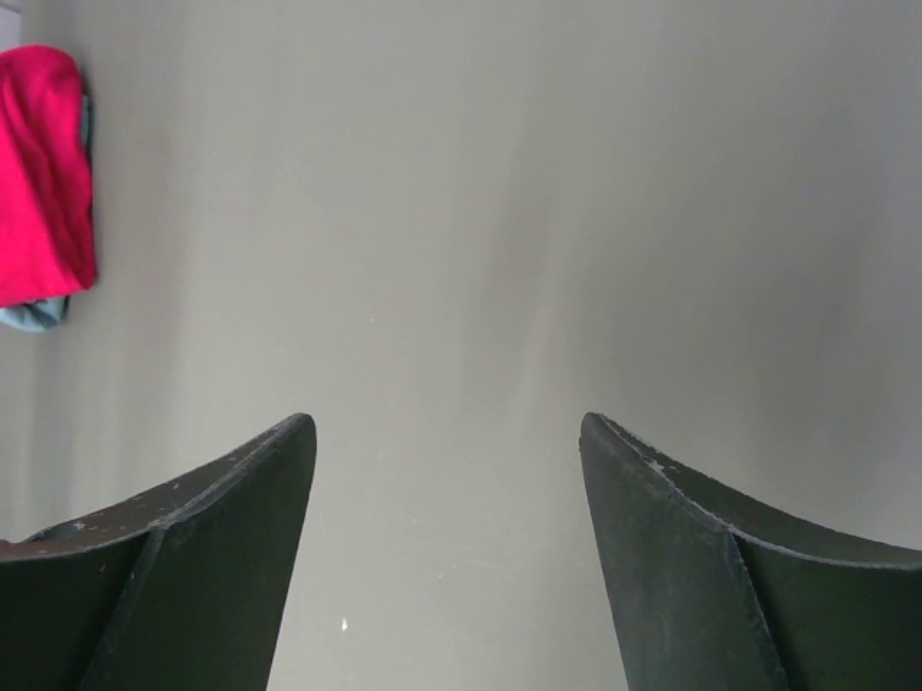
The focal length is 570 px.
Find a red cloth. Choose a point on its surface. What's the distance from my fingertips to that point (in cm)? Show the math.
Where the fingertips would meet: at (446, 427), depth ~ 14.9 cm
Red cloth: at (46, 183), depth ~ 45.0 cm
Ahead = object depth - fingertip depth = 45.0 - 14.9 = 30.1 cm
Right of the fingertips ~ -33.1 cm
Down from the fingertips ~ -15.5 cm
Total distance = sqrt(ahead**2 + right**2 + down**2) = sqrt(30.1**2 + (-33.1)**2 + (-15.5)**2) = 47.3 cm
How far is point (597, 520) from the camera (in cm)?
13.3
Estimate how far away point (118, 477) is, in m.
0.46
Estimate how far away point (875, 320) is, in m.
0.17
